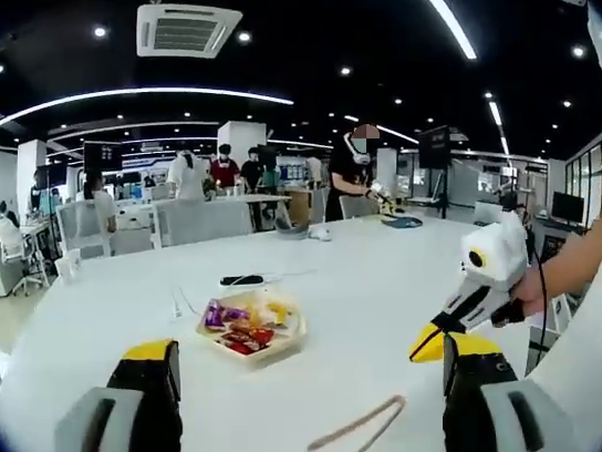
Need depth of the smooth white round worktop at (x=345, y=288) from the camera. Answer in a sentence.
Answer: The distance from the camera to the smooth white round worktop at (x=345, y=288) is 59.7 centimeters.
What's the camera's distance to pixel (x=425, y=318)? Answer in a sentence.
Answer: In camera coordinates, pixel (x=425, y=318) has a depth of 42.8 centimeters.
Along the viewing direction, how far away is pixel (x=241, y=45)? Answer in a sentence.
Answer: The distance between the camera and pixel (x=241, y=45) comes out to 248.7 centimeters.
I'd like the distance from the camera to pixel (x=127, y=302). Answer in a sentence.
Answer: Pixel (x=127, y=302) lies at roughly 45.8 centimeters from the camera.
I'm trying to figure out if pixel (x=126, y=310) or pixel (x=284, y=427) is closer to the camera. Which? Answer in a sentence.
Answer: Comparing pixel (x=126, y=310) and pixel (x=284, y=427), the smaller distance from the camera belongs to pixel (x=284, y=427).
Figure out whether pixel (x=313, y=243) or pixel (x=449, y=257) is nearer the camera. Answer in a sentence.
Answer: In this photo, of pixel (x=449, y=257) and pixel (x=313, y=243), the one closer to the camera is pixel (x=449, y=257).
